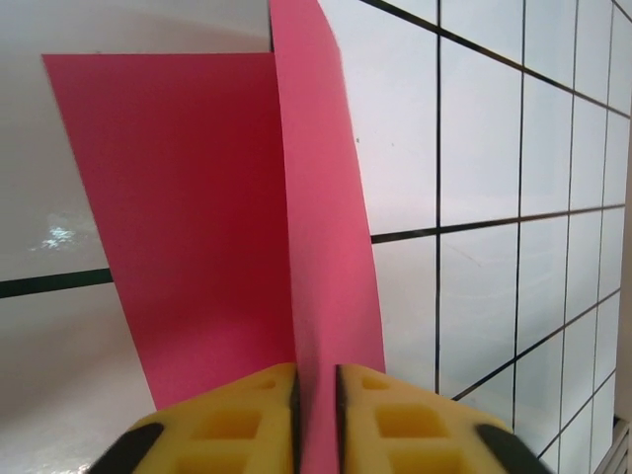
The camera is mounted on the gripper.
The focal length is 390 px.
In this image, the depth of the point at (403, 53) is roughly 17.7 centimeters.
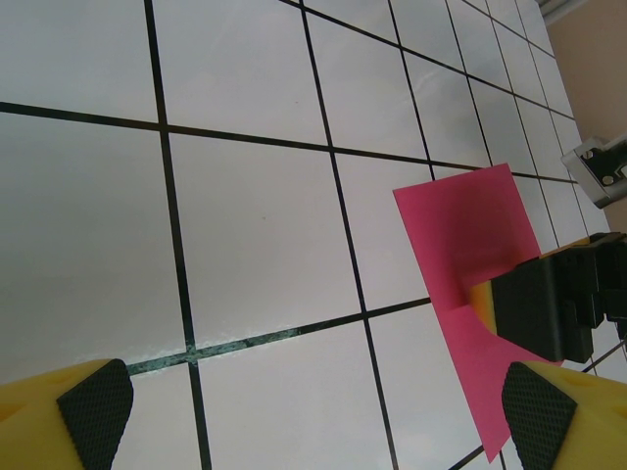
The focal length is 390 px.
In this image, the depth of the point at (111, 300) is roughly 14.3 centimeters.
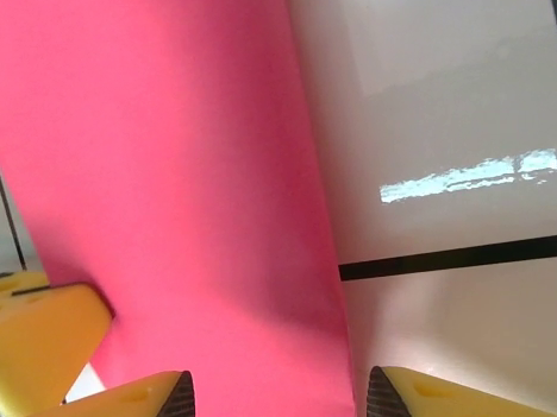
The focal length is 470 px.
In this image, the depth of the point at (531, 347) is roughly 9.1 centimeters.
